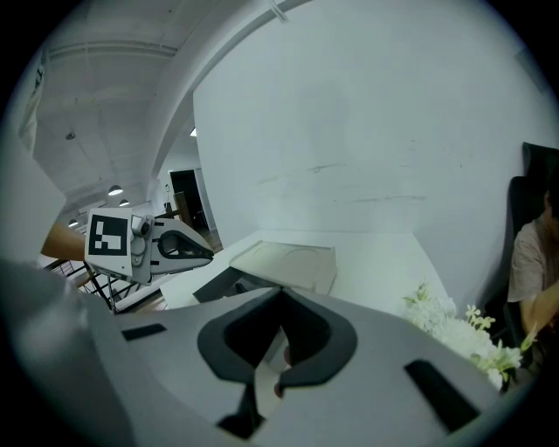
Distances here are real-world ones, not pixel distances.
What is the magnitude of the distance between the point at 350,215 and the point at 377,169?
209 millimetres

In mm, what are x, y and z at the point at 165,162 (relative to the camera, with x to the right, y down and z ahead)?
(-3974, -2123, 3464)

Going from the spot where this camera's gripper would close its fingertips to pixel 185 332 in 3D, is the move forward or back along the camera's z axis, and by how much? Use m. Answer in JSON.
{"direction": "back", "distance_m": 0.067}

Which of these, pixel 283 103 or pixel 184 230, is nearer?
pixel 184 230

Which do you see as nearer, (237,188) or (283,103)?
(283,103)

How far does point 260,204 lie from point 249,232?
253mm

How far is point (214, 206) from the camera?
1095 millimetres

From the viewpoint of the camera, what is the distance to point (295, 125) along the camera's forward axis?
51.0cm

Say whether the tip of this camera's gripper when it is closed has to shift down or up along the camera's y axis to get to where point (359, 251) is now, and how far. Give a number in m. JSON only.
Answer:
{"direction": "down", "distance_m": 0.036}

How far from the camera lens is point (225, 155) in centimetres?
81.4

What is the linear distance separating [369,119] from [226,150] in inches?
32.62

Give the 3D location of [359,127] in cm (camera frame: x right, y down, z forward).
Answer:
(29.4, -36.2, 38.3)

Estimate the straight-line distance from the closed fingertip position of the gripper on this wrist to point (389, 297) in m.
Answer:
0.268

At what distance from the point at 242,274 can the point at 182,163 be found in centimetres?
549.4

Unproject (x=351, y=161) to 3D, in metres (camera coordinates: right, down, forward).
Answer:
(0.274, -0.244, 0.446)

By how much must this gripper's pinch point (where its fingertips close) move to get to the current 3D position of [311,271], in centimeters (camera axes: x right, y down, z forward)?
(6.8, 4.0, 14.2)

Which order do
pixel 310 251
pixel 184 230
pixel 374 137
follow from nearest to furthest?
pixel 184 230, pixel 310 251, pixel 374 137

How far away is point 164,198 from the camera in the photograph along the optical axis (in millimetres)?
3751

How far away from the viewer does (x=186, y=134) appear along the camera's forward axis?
3.541 m

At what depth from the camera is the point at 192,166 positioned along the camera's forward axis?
4207 millimetres

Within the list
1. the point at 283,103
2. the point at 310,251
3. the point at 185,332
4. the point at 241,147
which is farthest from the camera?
the point at 241,147

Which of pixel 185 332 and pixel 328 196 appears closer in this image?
pixel 185 332

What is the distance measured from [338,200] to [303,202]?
0.164m

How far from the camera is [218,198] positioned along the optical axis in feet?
3.338

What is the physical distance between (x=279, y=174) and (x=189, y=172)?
531.9 cm

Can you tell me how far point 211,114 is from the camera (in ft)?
2.535

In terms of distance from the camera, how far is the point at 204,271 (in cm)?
45.4
